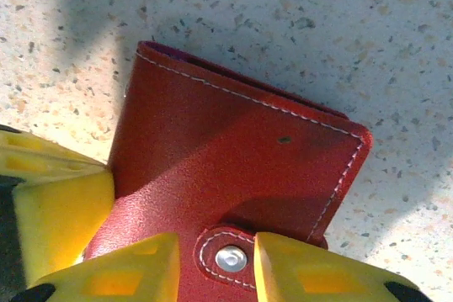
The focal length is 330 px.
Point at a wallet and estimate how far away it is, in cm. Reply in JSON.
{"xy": [222, 157], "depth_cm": 9.8}
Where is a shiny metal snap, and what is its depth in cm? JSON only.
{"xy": [230, 258], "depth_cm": 10.2}
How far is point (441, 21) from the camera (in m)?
0.095
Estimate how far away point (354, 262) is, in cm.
7.0
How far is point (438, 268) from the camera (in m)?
0.116
